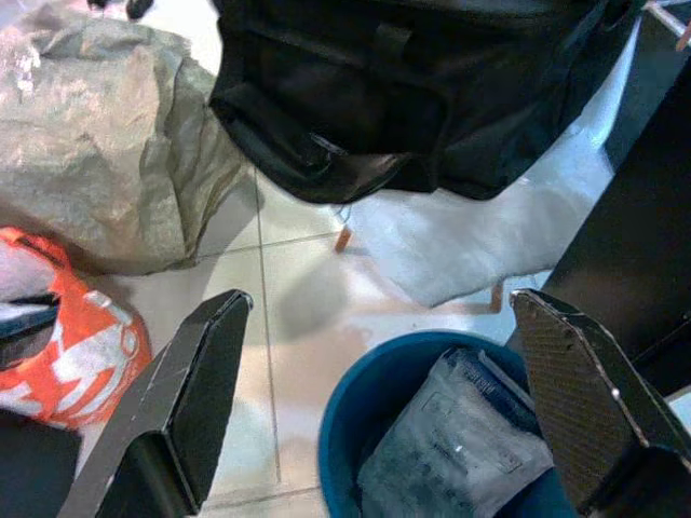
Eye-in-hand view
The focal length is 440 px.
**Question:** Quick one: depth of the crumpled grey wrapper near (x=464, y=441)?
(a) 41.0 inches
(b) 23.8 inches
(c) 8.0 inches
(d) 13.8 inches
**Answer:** (b) 23.8 inches

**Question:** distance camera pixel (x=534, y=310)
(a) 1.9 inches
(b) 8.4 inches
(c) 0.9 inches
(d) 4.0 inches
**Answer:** (d) 4.0 inches

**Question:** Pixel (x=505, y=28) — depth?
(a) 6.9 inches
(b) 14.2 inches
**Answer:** (b) 14.2 inches

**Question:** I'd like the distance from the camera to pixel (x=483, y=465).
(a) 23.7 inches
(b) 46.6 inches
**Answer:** (a) 23.7 inches

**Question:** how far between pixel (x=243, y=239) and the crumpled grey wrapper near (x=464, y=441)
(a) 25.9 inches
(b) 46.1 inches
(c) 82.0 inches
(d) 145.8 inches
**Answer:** (a) 25.9 inches

